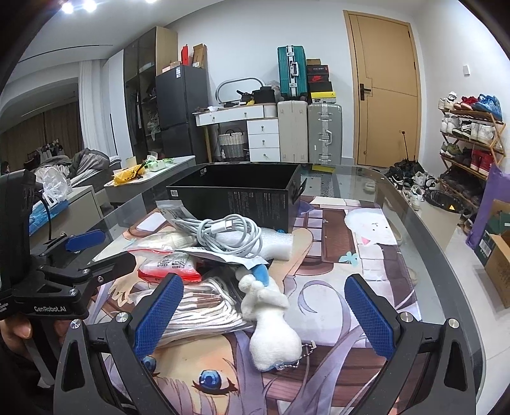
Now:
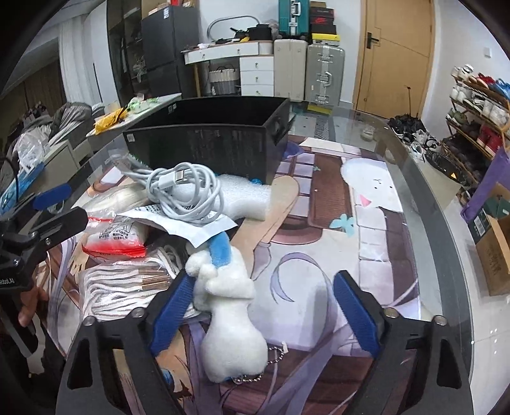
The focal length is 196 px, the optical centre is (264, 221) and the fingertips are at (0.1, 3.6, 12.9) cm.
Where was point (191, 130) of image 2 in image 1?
[230, 191]
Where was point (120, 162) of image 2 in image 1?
[167, 211]
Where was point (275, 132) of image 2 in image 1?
[293, 193]
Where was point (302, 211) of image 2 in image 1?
[316, 252]
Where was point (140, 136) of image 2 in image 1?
[182, 192]
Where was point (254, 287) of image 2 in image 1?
[288, 301]
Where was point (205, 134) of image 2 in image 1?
[242, 195]
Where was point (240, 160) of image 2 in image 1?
[268, 215]
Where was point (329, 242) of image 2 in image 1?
[339, 271]
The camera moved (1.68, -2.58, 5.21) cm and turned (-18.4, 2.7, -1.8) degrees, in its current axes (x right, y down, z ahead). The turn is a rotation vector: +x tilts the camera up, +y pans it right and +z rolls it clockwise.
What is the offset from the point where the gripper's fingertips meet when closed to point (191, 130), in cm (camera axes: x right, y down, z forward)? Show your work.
Same point in image 1: (230, 191)
Lens distortion: too large to triangulate
Depth ≈ 15.2 cm
Right of the camera ≈ -6.5 cm
Down from the camera ≈ -8.0 cm
From the fingertips = (right, down, depth) - fingertips = (-6.5, -8.0, 15.2) - (0.1, 3.6, 12.9) = (-6.6, -11.6, 2.3) cm
Would closing now pinch that exact spot? no
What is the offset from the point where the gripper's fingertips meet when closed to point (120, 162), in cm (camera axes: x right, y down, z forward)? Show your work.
Same point in image 1: (167, 211)
Lens distortion: too large to triangulate
Depth ≈ 14.3 cm
Right of the camera ≈ -13.8 cm
Down from the camera ≈ -5.6 cm
From the fingertips = (right, down, depth) - fingertips = (-13.8, -5.6, 14.3) - (0.1, 3.6, 12.9) = (-13.9, -9.2, 1.4) cm
Would closing now pinch that exact spot? no
